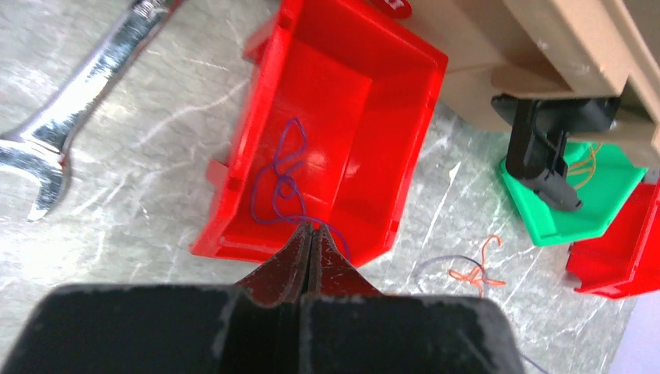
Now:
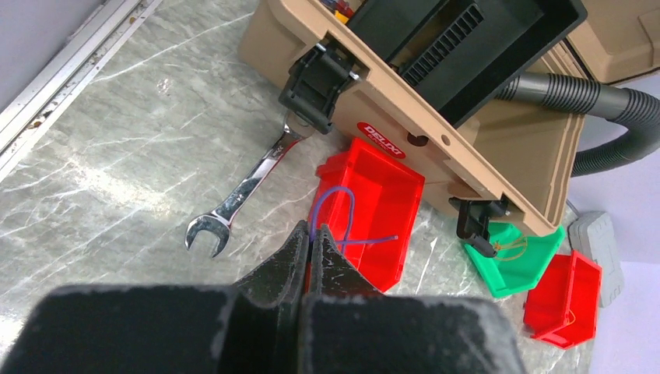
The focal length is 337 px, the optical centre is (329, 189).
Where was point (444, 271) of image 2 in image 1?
[467, 212]
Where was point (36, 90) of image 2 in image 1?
out of view
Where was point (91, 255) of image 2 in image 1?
out of view
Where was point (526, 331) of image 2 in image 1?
[568, 280]
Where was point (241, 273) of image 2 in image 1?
[109, 240]
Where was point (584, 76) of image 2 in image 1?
out of view
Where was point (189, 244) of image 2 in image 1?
out of view
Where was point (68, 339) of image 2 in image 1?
on the gripper
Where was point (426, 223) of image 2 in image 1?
[444, 141]
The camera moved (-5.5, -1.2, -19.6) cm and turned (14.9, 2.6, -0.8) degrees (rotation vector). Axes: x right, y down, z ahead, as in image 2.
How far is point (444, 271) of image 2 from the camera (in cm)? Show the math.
Same point in image 1: (467, 212)
Lens distortion: small
Corrected for the turn = (467, 212) rotated by (-14.9, -2.6, 0.8) degrees = (455, 304)
Parallax in y = 304 − 271 = 33 px
Pixels from centre = 304 − 189 = 115 px
Depth = (focal length × move down − pixels from centre × move ahead) / parallax = (337 × (-1.2) − 115 × (-19.6)) / 33 = (-404.4 − (-2254)) / 33 = 1849.6 / 33 = 56.0 cm
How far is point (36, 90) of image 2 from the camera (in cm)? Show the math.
Same point in image 1: out of view, so can't triangulate
Depth ≈ 31.7 cm
